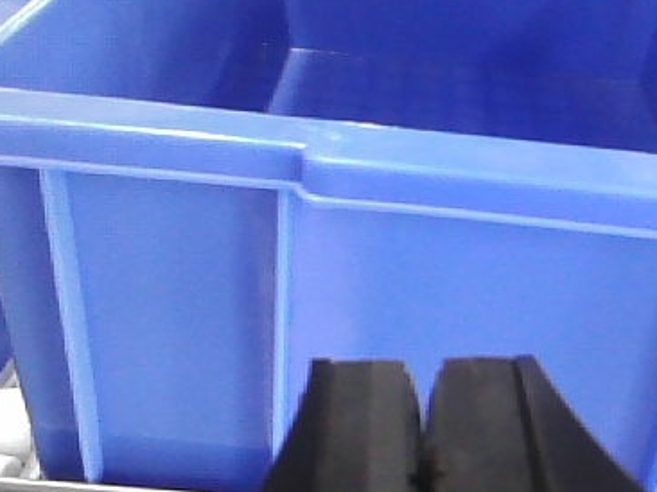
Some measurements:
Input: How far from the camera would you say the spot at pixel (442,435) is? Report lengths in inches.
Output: Approx. 3.8 in.
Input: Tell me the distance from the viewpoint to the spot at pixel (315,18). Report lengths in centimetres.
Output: Approx. 70.2 cm.
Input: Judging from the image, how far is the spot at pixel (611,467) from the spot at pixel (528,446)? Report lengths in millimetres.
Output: Approx. 10 mm.
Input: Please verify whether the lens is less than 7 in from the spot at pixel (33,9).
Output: No.
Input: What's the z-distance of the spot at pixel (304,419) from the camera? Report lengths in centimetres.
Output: Approx. 10.0 cm.
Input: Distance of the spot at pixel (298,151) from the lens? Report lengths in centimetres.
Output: Approx. 24.2 cm.
